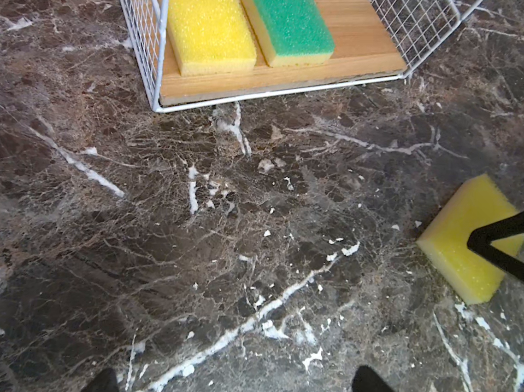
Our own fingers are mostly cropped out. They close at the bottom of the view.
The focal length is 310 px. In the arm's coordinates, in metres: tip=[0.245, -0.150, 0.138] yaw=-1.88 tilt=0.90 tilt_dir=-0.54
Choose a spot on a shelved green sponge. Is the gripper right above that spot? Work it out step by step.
Shelved green sponge: at (295, 40)
Going straight down, the gripper lands at: (176, 365)
Offset right in the image ≈ 0.093 m
Offset up in the image ≈ 0.264 m
Image right, in the arm's axes = (cos(yaw), sin(yaw)) = (cos(-1.88), sin(-1.88)) = (-0.304, -0.953)
Image up, in the arm's axes = (-sin(yaw), cos(yaw)) = (0.953, -0.304)
Move = offset right × image right + offset up × image up = 0.093 × (-0.304, -0.953) + 0.264 × (0.953, -0.304) = (0.223, -0.169) m
Target = tip + move = (0.245, -0.150) + (0.223, -0.169) = (0.468, -0.319) m
Length of the move = √(0.223² + (-0.169)²) = 0.280 m
Lined up (within 0.02 m)? 0.280 ≥ 0.02, so no
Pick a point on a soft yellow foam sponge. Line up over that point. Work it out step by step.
Soft yellow foam sponge: at (477, 207)
Going straight down, the gripper lands at: (176, 365)
Offset right in the image ≈ 0.283 m
Offset up in the image ≈ 0.125 m
Image right, in the arm's axes = (cos(yaw), sin(yaw)) = (cos(-1.88), sin(-1.88)) = (-0.304, -0.953)
Image up, in the arm's axes = (-sin(yaw), cos(yaw)) = (0.953, -0.304)
Move = offset right × image right + offset up × image up = 0.283 × (-0.304, -0.953) + 0.125 × (0.953, -0.304) = (0.033, -0.308) m
Target = tip + move = (0.245, -0.150) + (0.033, -0.308) = (0.278, -0.458) m
Length of the move = √(0.033² + (-0.308)²) = 0.310 m
Lined up to begin with (within 0.02 m)? 0.310 ≥ 0.02, so no
